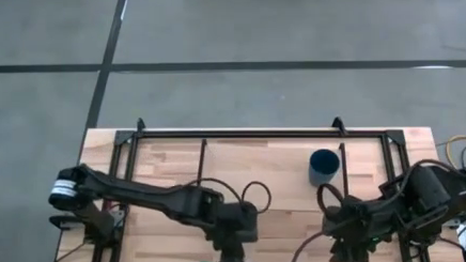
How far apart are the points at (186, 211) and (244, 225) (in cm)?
11.8
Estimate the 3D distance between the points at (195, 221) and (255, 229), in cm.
15.8
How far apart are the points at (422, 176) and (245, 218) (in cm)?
33.4
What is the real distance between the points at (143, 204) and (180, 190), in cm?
7.5
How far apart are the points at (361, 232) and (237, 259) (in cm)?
33.2
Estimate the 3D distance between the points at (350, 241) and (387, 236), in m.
0.063
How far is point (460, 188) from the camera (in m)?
0.523
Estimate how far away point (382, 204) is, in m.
0.507
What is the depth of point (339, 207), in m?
0.618
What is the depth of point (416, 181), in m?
0.504
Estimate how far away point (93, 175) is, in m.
0.646
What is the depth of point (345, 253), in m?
0.625
